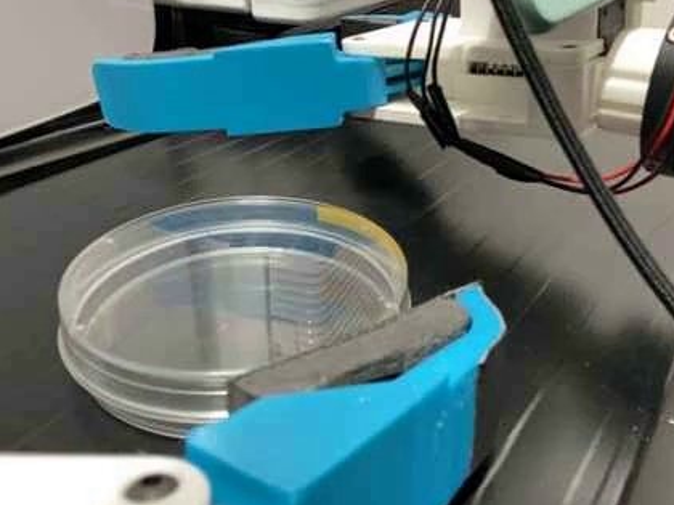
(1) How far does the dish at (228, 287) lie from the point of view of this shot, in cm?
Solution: 23.0 centimeters
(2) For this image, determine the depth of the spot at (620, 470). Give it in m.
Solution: 0.169 meters
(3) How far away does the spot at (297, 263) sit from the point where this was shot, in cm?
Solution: 24.2 centimeters
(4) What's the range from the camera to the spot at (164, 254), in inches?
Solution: 9.3 inches
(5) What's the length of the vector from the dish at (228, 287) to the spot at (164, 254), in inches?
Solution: 0.9 inches
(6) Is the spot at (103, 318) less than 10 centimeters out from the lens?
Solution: No
